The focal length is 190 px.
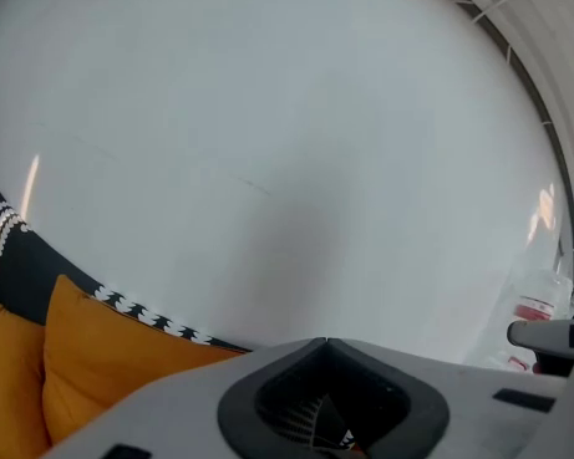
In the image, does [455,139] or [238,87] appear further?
[455,139]

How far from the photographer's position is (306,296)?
43.8 cm

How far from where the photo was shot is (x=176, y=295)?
406mm

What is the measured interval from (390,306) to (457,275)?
326mm

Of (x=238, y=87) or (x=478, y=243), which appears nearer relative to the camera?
(x=238, y=87)

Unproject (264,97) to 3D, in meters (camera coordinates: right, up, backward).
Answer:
(-0.063, 0.312, -0.410)

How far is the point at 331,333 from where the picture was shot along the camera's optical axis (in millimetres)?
449

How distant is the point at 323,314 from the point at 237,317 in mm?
212

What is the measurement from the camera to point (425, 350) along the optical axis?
49.5 cm

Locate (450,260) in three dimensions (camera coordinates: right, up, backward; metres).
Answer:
(0.555, -0.099, -0.489)

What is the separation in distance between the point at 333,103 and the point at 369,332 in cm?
64.0

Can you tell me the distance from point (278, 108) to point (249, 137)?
0.098m

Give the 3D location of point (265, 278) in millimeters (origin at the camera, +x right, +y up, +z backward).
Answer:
(-50, -110, -426)

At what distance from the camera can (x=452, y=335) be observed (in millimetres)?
511

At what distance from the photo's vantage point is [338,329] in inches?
17.73

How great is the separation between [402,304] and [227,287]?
0.497 m

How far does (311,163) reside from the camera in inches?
16.82

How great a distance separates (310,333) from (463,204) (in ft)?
2.228

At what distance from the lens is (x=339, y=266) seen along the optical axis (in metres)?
0.444

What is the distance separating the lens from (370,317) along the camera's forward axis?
46.0 cm

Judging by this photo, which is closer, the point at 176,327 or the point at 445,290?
the point at 176,327
